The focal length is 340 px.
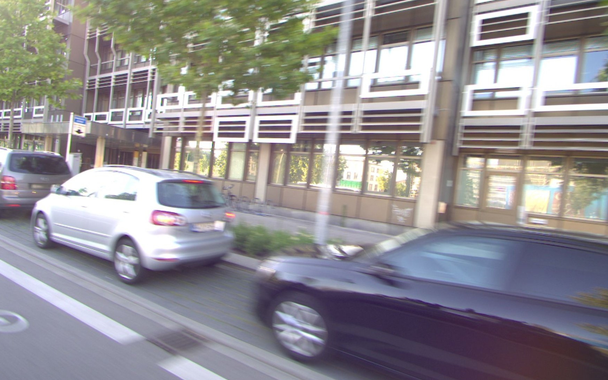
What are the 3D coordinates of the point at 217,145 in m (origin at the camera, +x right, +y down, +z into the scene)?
(-4.64, -2.29, 18.32)

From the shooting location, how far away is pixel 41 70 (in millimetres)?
14527

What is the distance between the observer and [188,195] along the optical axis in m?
5.06

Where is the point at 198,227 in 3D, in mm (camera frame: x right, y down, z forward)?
(-1540, 524, 4964)

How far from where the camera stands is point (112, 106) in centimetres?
2916

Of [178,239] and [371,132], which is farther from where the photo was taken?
[371,132]

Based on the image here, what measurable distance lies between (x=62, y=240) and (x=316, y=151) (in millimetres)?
11824

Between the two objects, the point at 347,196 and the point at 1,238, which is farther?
the point at 347,196

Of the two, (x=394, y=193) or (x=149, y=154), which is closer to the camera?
(x=394, y=193)

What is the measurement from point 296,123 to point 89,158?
2453 centimetres

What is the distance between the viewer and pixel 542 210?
41.2ft

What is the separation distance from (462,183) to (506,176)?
155 cm

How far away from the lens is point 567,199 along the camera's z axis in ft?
39.9

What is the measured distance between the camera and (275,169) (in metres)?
16.2

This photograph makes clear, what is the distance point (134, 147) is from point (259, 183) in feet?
44.9

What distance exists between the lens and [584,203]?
12.0 metres

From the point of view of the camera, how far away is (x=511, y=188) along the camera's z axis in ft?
43.1

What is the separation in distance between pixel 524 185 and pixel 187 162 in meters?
16.2

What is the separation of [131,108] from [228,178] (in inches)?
582

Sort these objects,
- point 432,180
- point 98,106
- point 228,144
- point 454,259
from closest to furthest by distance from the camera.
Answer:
1. point 454,259
2. point 432,180
3. point 228,144
4. point 98,106

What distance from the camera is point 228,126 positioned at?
1600 centimetres

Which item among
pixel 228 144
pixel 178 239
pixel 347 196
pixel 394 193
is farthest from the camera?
pixel 228 144

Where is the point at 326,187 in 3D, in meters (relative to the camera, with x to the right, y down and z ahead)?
(0.38, -0.04, 5.98)
